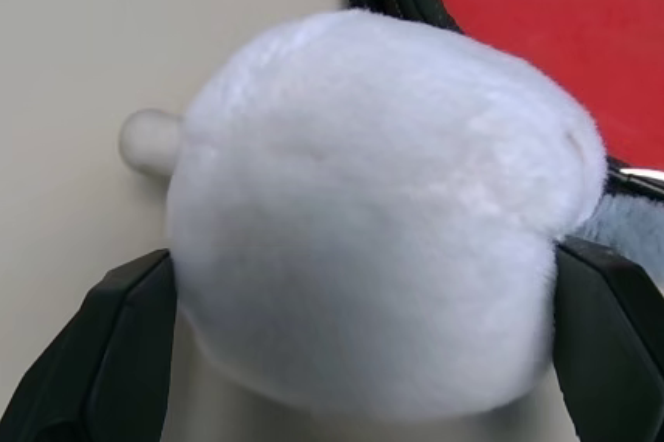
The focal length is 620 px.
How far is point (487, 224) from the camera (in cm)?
9.6
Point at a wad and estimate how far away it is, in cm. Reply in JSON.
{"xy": [373, 205], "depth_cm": 9.8}
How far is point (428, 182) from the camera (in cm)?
9.6
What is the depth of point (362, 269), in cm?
9.9
